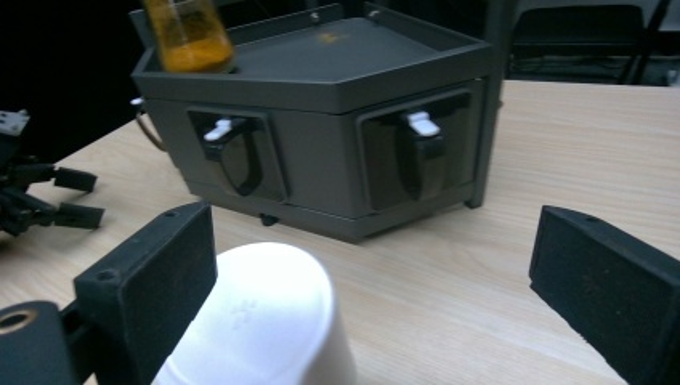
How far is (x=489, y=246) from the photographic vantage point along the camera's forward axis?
10.79 inches

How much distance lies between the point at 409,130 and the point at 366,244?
0.367 ft

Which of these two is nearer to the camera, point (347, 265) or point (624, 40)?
point (347, 265)

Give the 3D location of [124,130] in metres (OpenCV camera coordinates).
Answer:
(-0.362, -0.103, 0.583)

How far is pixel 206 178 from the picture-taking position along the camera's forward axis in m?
0.336

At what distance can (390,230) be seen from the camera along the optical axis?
0.303 m

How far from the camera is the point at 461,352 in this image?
21.6 cm

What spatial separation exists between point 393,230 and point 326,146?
10.7cm

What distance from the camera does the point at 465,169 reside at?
27.4cm

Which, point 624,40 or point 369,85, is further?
point 624,40

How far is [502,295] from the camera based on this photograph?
0.788ft

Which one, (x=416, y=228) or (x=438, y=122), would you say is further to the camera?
(x=416, y=228)

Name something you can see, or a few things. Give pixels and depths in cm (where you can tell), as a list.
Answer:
- white lid (268, 313)
- orange jar (188, 37): 28.9 cm
- tray (329, 52): 33.8 cm

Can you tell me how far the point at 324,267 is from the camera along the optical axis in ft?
0.927

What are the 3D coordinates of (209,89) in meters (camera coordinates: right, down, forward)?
(-0.096, -0.076, 0.257)

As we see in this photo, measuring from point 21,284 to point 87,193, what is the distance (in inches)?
5.71

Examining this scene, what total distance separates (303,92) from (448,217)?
16.8 cm

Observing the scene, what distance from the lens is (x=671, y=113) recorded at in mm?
378
